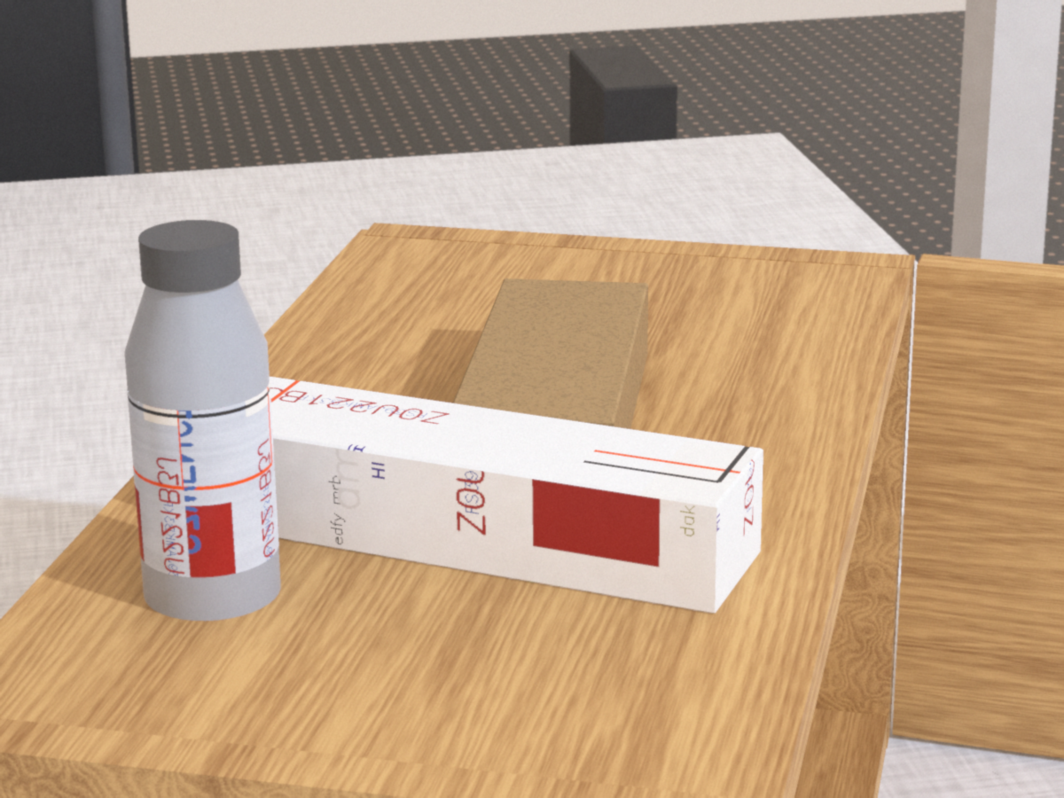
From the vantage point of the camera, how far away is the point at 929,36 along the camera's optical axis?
208.80 inches

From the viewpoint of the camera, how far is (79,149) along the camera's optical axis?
2253mm

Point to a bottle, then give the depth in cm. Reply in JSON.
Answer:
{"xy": [201, 428], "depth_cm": 72.6}

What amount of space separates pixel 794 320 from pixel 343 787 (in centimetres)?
39.7

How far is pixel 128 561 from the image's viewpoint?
31.10 inches

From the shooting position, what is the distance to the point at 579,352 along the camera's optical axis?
0.876 m

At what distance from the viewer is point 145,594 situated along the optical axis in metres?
0.761

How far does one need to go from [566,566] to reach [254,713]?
0.392 feet

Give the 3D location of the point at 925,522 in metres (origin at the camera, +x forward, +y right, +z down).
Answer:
(1.104, 0.180, 0.057)

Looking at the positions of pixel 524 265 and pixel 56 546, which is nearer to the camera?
pixel 524 265

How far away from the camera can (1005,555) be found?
1098mm

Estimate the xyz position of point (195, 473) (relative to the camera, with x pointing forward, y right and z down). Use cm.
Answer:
(73.1, -10.2, 2.3)

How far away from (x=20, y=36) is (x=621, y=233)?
0.653 meters

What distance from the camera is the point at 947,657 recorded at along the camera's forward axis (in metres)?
1.125

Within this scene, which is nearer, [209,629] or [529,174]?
[209,629]

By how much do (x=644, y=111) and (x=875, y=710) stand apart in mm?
2862

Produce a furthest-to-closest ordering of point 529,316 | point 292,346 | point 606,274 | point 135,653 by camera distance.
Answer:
point 606,274 → point 292,346 → point 529,316 → point 135,653

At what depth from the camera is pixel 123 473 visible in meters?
1.451
